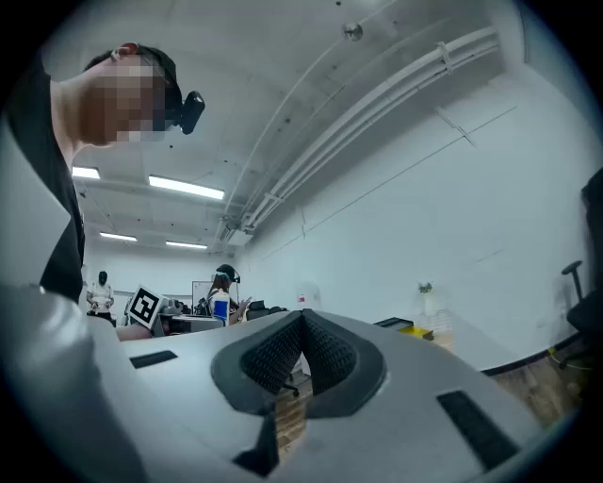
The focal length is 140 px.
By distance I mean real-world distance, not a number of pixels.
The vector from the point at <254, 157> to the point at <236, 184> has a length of 0.79 m.
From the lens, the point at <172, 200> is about 2.64 m away.
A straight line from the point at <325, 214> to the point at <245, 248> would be 3.46 m long.
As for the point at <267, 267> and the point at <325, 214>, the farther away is the point at <267, 267>.
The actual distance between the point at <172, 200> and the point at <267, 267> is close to 2.83 m.
